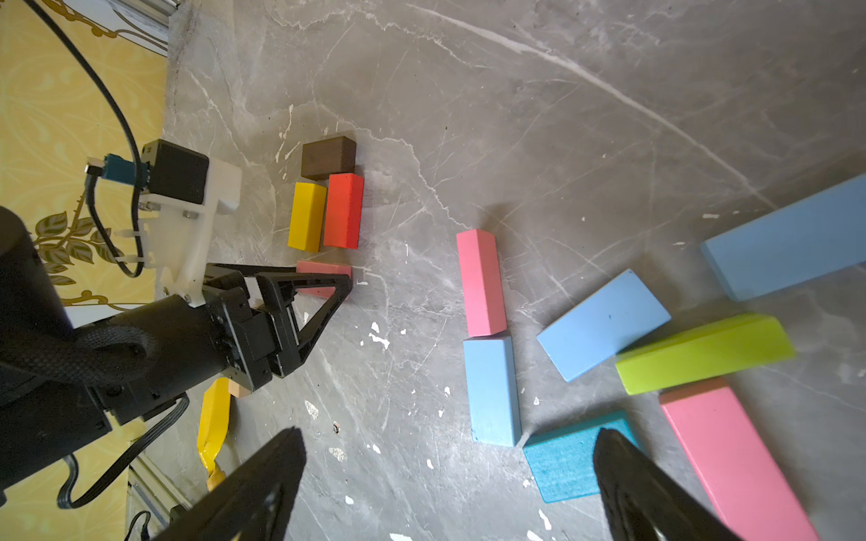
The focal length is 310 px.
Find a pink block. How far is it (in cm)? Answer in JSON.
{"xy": [753, 498], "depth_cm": 12.9}
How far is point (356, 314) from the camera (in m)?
0.273
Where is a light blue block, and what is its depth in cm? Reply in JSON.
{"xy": [620, 312], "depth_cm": 15.6}
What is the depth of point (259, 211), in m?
0.360
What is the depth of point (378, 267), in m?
0.261
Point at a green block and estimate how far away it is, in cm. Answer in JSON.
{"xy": [741, 342], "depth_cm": 12.3}
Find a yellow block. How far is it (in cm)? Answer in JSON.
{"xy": [308, 207], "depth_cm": 28.8}
